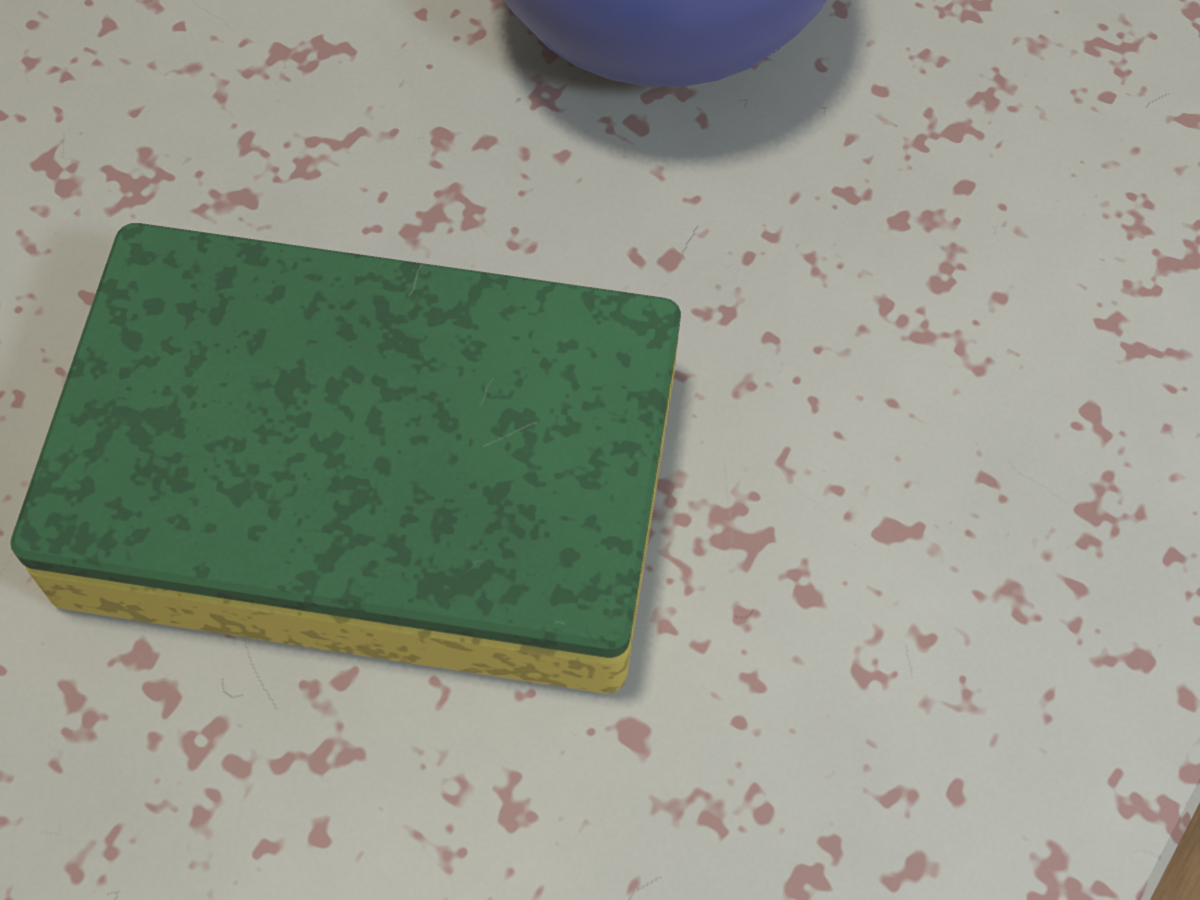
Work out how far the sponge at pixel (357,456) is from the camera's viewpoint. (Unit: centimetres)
26.6
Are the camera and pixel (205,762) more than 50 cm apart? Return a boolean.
False
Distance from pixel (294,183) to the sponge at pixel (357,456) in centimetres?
7.7
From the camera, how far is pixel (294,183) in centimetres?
31.9
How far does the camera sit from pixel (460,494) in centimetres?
26.4
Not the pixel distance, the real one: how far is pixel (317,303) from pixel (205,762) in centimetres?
7.7
